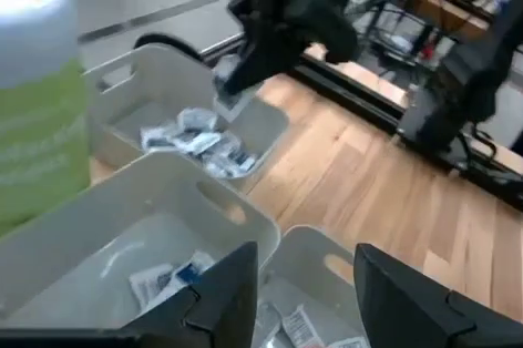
Input: Gripper-frame vertical error to the white packet at x=298, y=327? Give it in cm. Leave out the unit. Count up as positive.
Output: -16.2
Input: I want to know how far the white packet at x=298, y=327 is from the camera. Give it in cm. Leave out the unit.
Output: 32.5
